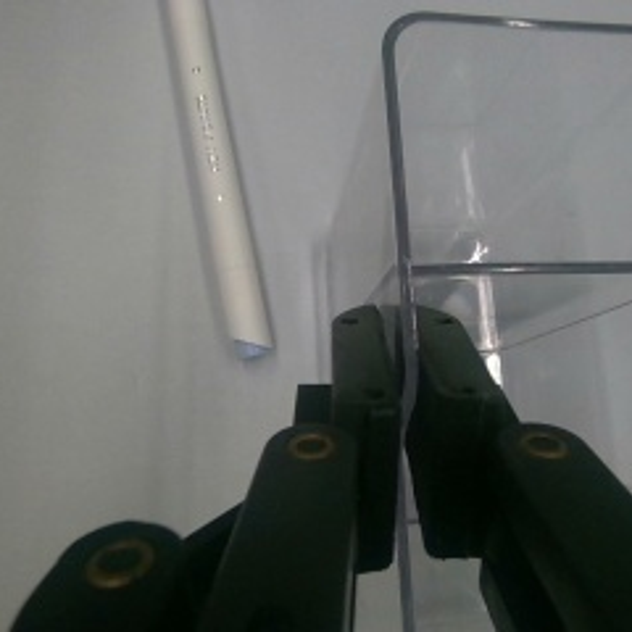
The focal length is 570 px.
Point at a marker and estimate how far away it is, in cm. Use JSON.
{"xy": [206, 140], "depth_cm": 18.6}
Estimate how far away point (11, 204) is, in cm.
18.3
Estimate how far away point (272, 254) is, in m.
0.195
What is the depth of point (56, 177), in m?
0.188
